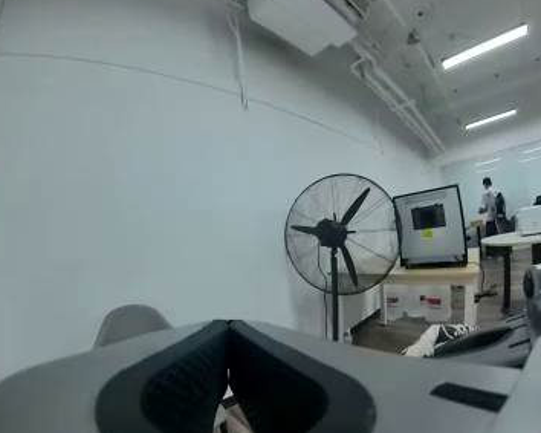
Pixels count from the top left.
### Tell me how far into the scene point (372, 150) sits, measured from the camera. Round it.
348 cm

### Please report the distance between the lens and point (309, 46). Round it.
225 cm

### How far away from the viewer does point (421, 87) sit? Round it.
397 cm

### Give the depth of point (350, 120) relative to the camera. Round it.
317 cm

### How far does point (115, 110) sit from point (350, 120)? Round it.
304 cm

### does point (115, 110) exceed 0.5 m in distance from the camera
Yes

